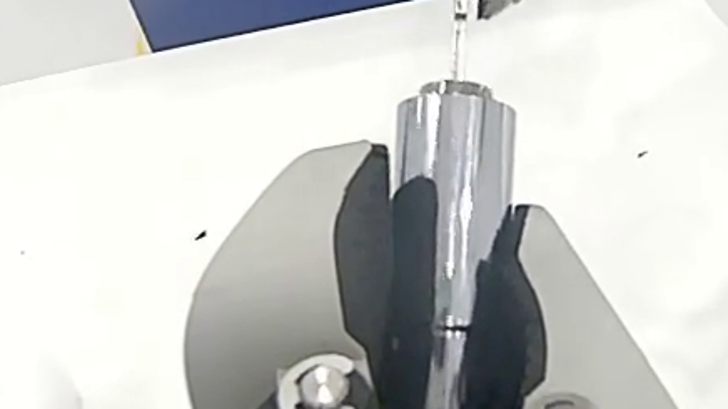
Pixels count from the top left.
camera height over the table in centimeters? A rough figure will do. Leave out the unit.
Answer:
32
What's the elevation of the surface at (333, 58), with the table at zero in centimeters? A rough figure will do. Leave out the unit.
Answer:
0
